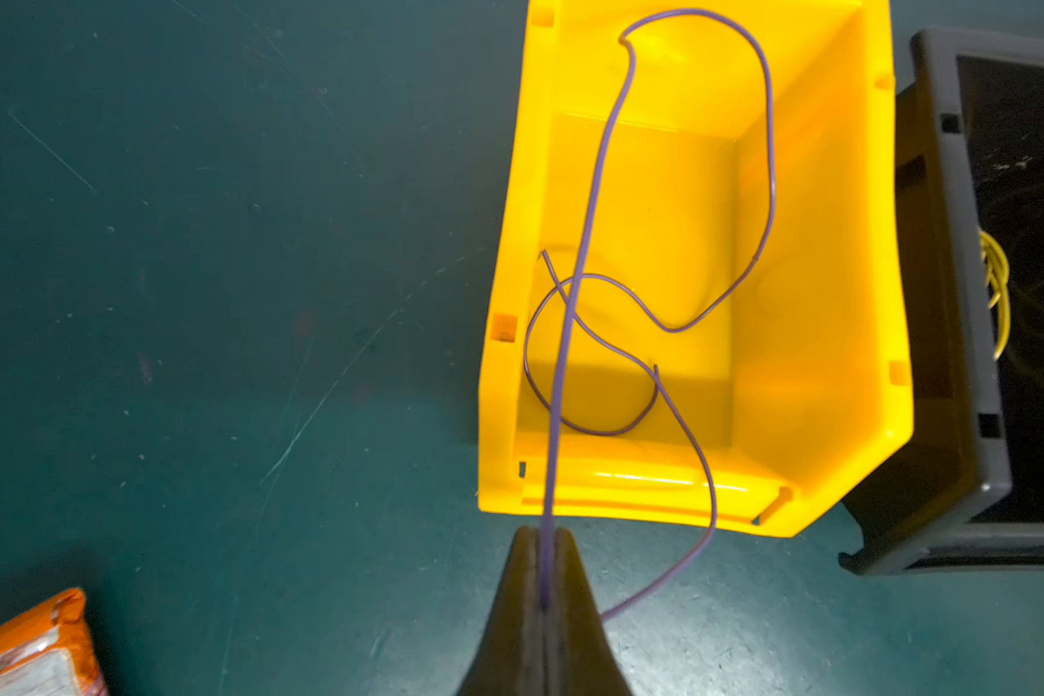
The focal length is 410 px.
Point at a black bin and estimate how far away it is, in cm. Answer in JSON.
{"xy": [1005, 487], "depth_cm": 11.3}
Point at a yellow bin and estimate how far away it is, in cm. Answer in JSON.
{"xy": [787, 376], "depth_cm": 15.2}
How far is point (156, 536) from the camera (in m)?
0.159
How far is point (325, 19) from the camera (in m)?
0.198
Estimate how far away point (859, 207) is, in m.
0.126
